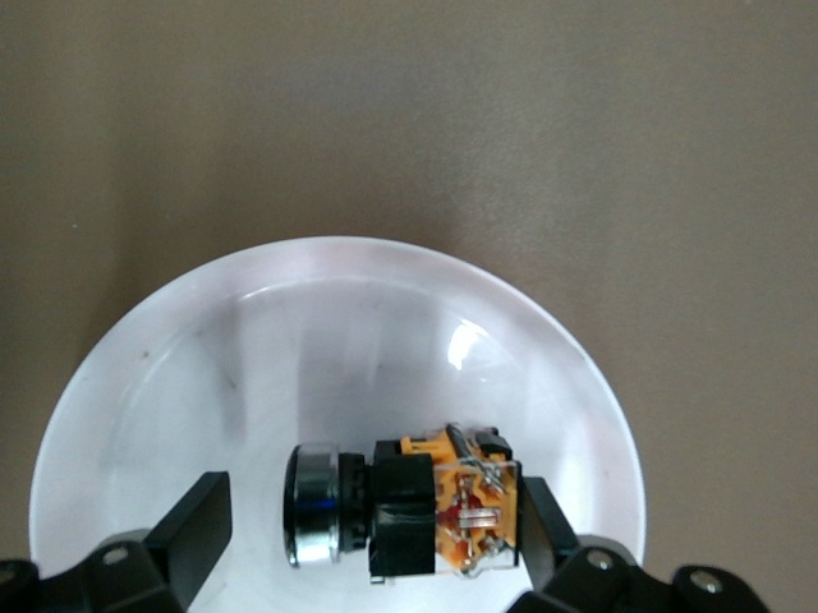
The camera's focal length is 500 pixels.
How far is the white round plate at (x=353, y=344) displaced sideways from the gripper fingers?
0.8 centimeters left
How far from the camera would you say the white round plate is?
1) 4.8 centimeters
2) 8.6 centimeters
3) 28.4 centimeters
4) 15.7 centimeters
4
In the wrist cam, what up/down offset separates the end effector's pointing axis from the white round plate?
1) 4.9 centimeters down
2) 4.9 centimeters up
2
